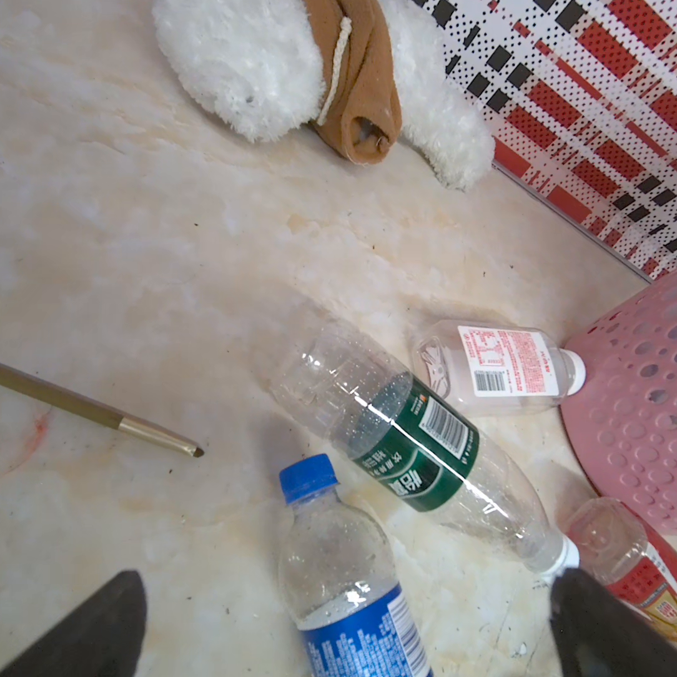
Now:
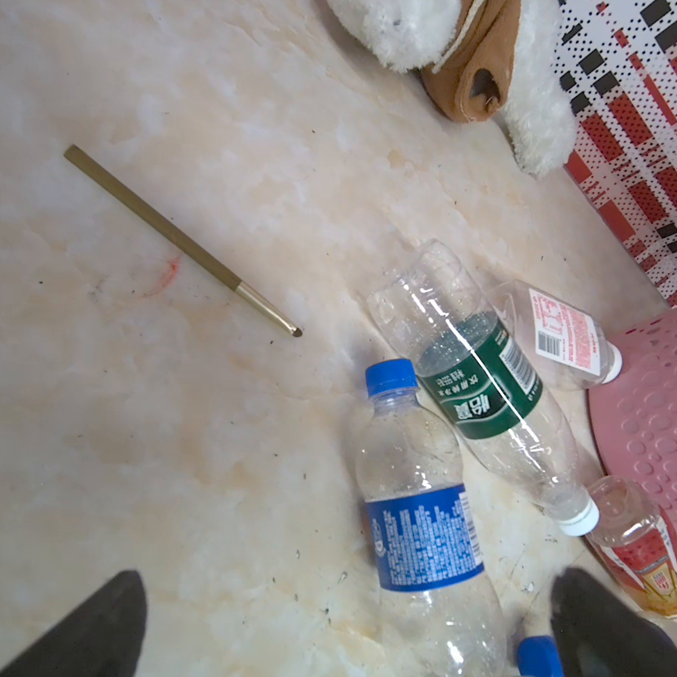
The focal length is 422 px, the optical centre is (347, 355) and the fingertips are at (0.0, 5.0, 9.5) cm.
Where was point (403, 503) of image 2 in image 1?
[325, 632]
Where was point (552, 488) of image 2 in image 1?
[522, 541]
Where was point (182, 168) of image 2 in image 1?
[44, 313]
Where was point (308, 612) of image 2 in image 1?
out of view
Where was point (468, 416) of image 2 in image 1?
[405, 492]
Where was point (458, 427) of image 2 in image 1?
[399, 505]
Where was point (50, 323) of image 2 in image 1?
out of view
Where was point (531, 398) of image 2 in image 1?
[465, 460]
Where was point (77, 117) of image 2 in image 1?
out of view
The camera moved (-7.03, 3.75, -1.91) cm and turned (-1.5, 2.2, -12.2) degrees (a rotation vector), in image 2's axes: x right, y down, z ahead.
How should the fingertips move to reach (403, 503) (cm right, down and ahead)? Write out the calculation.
Same point in image 1: (325, 632)
Lens distortion: small
Without the rotation = (325, 632) rotated by (1.5, -2.2, 12.2) degrees = (253, 606)
Shift in x = 253 - 403 = -150 px
Pixels from centre = 253 - 347 = -94 px
Depth = (focal length * move right - pixels from centre * move ahead) / shift = (422 * (-7.03) - (-94) * (-1.91)) / (-150) = (-2966.66 - 179.54) / (-150) = -3146.2 / (-150) = 21.0 cm
Right of the camera: about 2.8 cm
Down from the camera: about 6.9 cm
Offset = (right, down, depth) - fingertips = (2.8, 6.9, 21.0) - (0.0, 5.0, 9.5) = (2.8, 1.9, 11.5) cm
Would closing now pinch that exact spot? no
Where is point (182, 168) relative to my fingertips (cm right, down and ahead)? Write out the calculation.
Same point in image 1: (44, 313)
Lens distortion: small
Without the rotation = (44, 313) rotated by (1.5, -2.2, 12.2) degrees = (35, 233)
Shift in x = 35 - 182 = -147 px
Pixels from centre = 35 - 347 = -312 px
Depth = (focal length * move right - pixels from centre * move ahead) / shift = (422 * (-7.03) - (-312) * (-1.91)) / (-147) = (-2966.66 - 595.92) / (-147) = -3562.58 / (-147) = 24.2 cm
Right of the camera: about -9.5 cm
Down from the camera: about -10.1 cm
Offset = (right, down, depth) - fingertips = (-9.5, -10.1, 24.2) - (0.0, 5.0, 9.5) = (-9.5, -15.1, 14.7) cm
Would closing now pinch that exact spot? no
